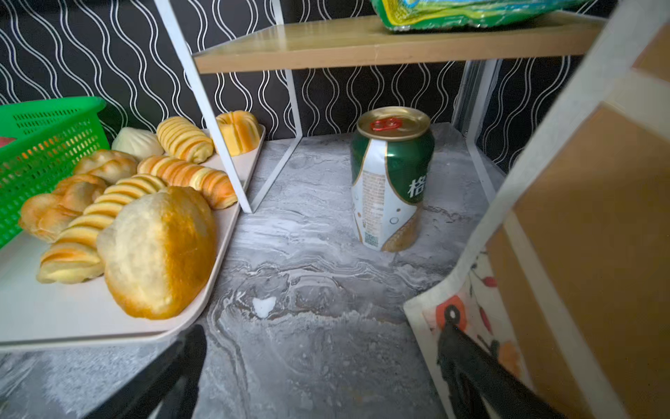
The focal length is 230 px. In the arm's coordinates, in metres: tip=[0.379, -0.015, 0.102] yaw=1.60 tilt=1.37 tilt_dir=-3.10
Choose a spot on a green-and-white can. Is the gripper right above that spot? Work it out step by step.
Green-and-white can: pixel (392, 177)
Going straight down, the gripper lands at: (332, 406)
Offset right in the picture ≈ 0.053 m
Offset up in the picture ≈ 0.102 m
Picture right, in the arm's axes = (cos(yaw), sin(yaw)) = (cos(1.60), sin(1.60)) = (-0.029, 1.000)
Picture up, in the arm's axes = (-sin(yaw), cos(yaw)) = (-1.000, -0.029)
Move = offset right * picture right + offset up * picture up = 0.053 * (-0.029, 1.000) + 0.102 * (-1.000, -0.029) = (-0.104, 0.050) m
New position = tip + move = (0.379, -0.015) + (-0.104, 0.050) = (0.275, 0.035) m
Length of the move = sqrt((-0.104)^2 + 0.050^2) = 0.115 m
Lined up (within 0.02 m)? 0.115 >= 0.02, so no
